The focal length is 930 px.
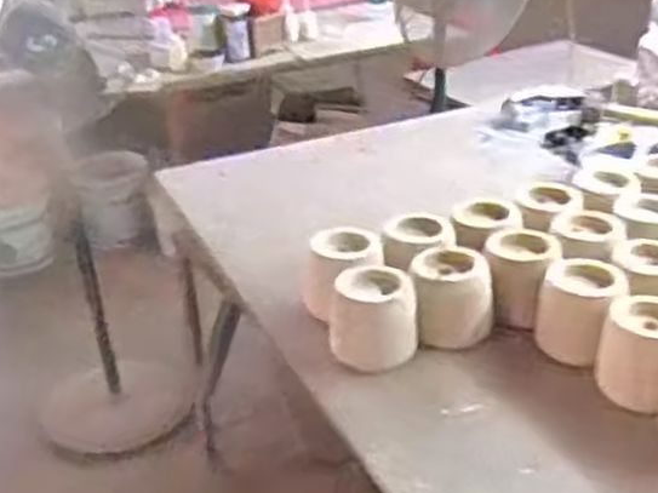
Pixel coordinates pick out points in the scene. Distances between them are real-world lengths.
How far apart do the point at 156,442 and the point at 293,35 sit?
3.879ft

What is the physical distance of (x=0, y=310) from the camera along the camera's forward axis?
267.3 cm

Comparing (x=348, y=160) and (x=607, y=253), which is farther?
(x=348, y=160)

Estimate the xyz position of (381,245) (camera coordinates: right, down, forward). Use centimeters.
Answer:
(8.4, -0.2, 149.2)

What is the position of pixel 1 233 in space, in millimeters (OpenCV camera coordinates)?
(-937, -38, 2652)

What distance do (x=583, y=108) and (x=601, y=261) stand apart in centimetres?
74.4

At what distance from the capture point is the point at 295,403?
2083 millimetres

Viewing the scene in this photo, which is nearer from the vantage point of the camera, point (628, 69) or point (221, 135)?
point (628, 69)

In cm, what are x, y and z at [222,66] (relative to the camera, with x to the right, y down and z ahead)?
(-28.3, -47.9, 245.6)

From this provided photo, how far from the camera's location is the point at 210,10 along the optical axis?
2.468m

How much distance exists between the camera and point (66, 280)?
2767mm

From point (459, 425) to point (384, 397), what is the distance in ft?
0.392

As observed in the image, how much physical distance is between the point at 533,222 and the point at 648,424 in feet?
1.398

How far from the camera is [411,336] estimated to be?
1.377 metres

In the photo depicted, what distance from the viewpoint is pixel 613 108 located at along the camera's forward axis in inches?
80.46

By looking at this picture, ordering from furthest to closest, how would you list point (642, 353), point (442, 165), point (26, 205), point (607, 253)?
point (26, 205), point (442, 165), point (607, 253), point (642, 353)

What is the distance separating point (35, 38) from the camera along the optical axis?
1771 mm

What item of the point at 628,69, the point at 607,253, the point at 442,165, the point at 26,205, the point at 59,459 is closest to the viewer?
the point at 607,253

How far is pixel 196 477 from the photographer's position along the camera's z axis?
2.060 metres

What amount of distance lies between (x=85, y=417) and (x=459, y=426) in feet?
4.097

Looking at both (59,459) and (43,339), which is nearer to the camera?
(59,459)

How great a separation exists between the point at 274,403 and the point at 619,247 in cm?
94.5

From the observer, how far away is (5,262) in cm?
266.0
